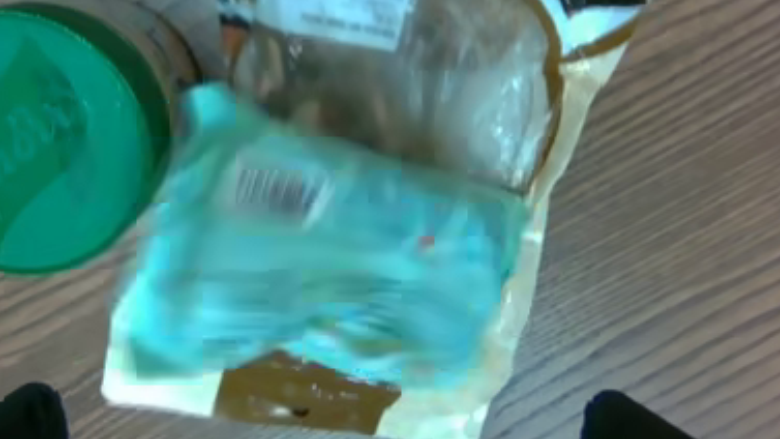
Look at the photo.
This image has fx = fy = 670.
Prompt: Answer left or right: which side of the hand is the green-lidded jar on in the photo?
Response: Left

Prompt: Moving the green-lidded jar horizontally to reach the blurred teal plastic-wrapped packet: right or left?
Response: Right

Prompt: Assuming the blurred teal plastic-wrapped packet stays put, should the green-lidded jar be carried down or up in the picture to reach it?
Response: Down

